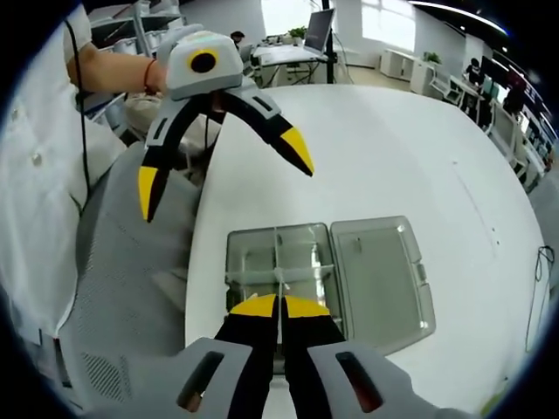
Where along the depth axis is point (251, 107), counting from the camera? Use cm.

16.3 centimetres

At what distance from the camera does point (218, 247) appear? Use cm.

25.4 centimetres

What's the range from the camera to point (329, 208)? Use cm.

26.8 centimetres

